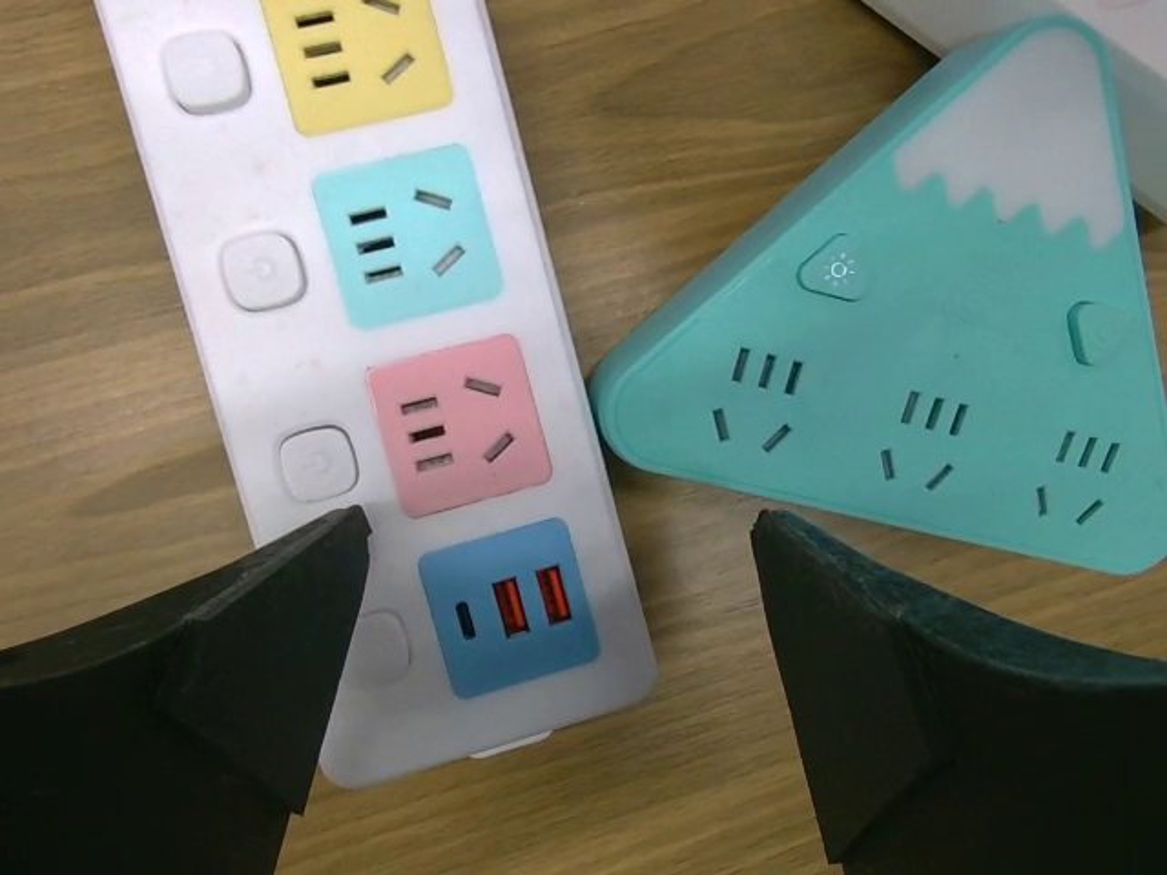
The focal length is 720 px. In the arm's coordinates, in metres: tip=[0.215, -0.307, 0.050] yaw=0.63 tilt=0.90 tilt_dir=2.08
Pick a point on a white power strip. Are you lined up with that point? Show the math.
White power strip: at (330, 146)
Where the gripper would land if lowered straight down: (557, 522)
Error right in the image ≈ -0.047 m
Error up in the image ≈ 0.079 m
Image right, in the arm's axes = (cos(yaw), sin(yaw)) = (cos(0.63), sin(0.63)) = (0.808, 0.589)
Image up, in the arm's axes = (-sin(yaw), cos(yaw)) = (-0.589, 0.808)
Move = error right × image right + error up × image up = -0.047 × (0.808, 0.589) + 0.079 × (-0.589, 0.808) = (-0.085, 0.036) m
Target = tip + move = (0.215, -0.307) + (-0.085, 0.036) = (0.130, -0.271) m
Distance to move = √((-0.085)² + 0.036²) = 0.092 m
Lined up (within 0.02 m)? 0.092 ≥ 0.02, so no
